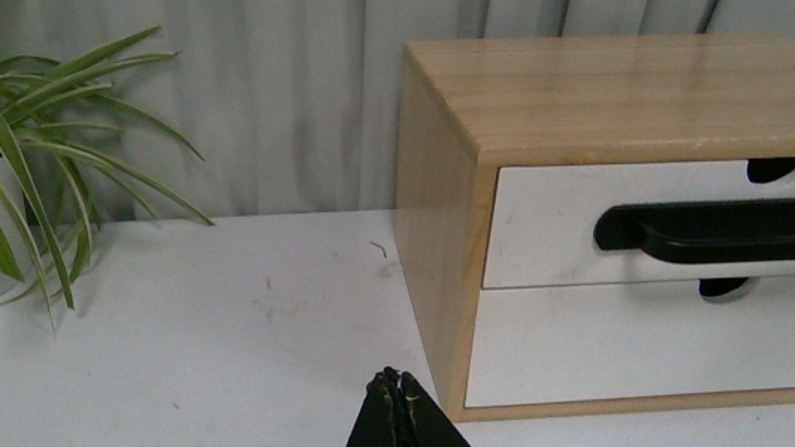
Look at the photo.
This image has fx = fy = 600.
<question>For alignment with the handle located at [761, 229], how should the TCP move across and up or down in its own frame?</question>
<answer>right by 230mm and down by 85mm</answer>
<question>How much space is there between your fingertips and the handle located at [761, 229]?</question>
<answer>320mm</answer>
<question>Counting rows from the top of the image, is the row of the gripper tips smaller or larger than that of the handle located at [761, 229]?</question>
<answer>larger</answer>
